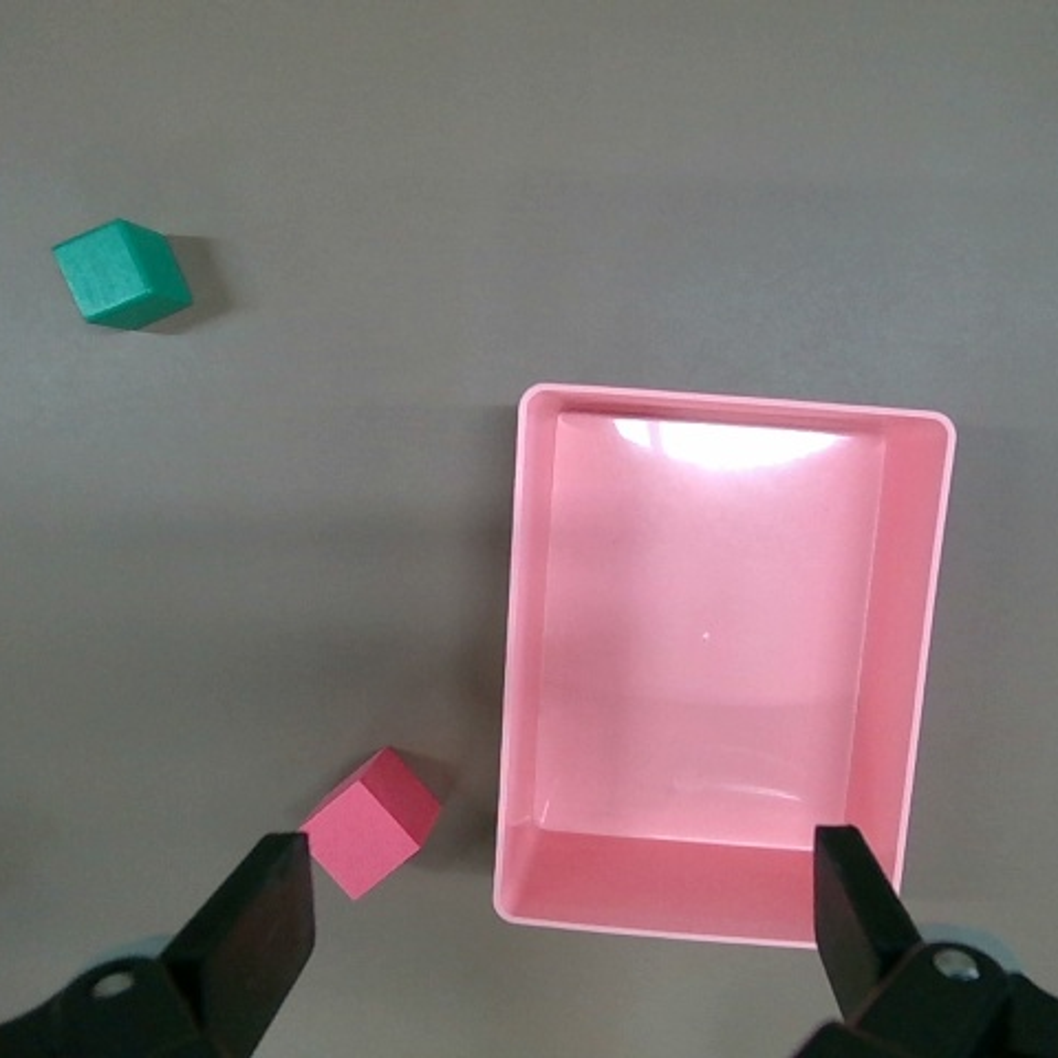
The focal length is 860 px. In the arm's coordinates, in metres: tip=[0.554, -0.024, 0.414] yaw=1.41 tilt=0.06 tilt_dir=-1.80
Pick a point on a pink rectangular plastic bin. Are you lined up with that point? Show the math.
Pink rectangular plastic bin: pixel (726, 556)
Where the gripper would land: (632, 551)
Offset right in the picture ≈ 0.062 m
Offset up in the picture ≈ -0.004 m
Picture right, in the arm's axes = (cos(yaw), sin(yaw)) = (cos(1.41), sin(1.41)) = (0.160, 0.987)
Picture up, in the arm's axes = (-sin(yaw), cos(yaw)) = (-0.987, 0.160)
Move = offset right × picture right + offset up × picture up = 0.062 × (0.160, 0.987) + (-0.004) × (-0.987, 0.160) = (0.014, 0.061) m
New position = tip + move = (0.554, -0.024) + (0.014, 0.061) = (0.568, 0.037) m
Distance to move = √(0.014² + 0.061²) = 0.063 m
Lined up (within 0.02 m)? 0.063 ≥ 0.02, so no
